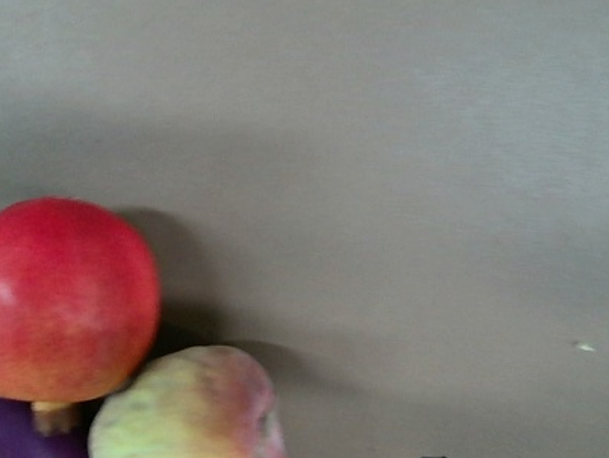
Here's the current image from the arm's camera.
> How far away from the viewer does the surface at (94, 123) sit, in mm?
roughly 239mm
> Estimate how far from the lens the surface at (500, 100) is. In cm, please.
roughly 22.8cm
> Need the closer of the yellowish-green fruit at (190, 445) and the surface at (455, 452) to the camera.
the yellowish-green fruit at (190, 445)
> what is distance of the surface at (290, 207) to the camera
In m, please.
roughly 0.239m
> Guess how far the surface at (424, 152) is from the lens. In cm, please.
roughly 23.3cm
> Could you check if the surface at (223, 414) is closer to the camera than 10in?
yep
